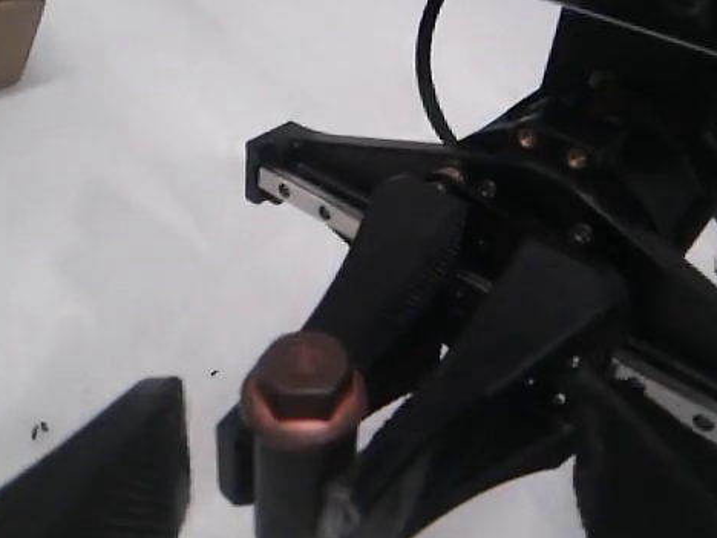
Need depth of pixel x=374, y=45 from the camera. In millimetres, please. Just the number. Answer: 654
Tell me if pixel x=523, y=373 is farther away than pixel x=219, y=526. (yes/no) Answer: no
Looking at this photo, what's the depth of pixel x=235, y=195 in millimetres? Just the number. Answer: 408
